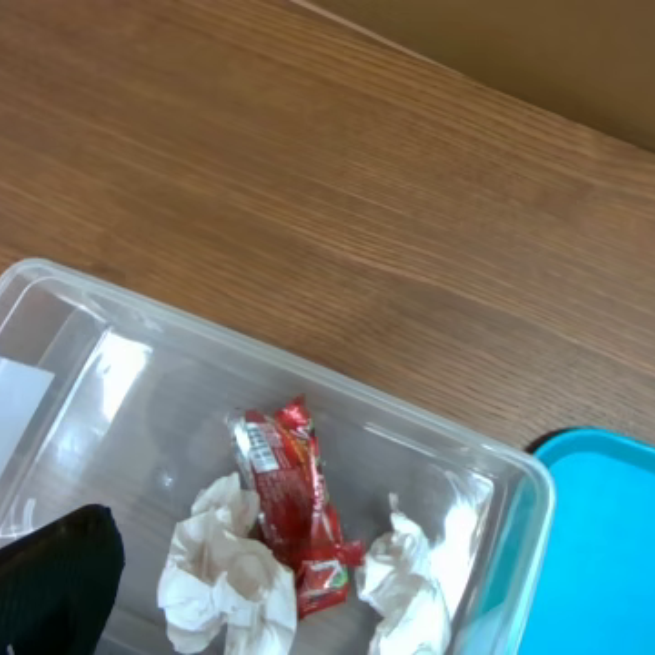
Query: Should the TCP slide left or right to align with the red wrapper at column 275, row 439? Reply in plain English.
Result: From the hand's current position, the red wrapper is to the left.
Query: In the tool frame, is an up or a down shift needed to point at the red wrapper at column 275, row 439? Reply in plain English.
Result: In the gripper frame, the vertical direction toward the red wrapper at column 275, row 439 is down.
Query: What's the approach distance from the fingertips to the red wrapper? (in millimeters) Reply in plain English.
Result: The axial distance from the jaws to the red wrapper is 221 mm.
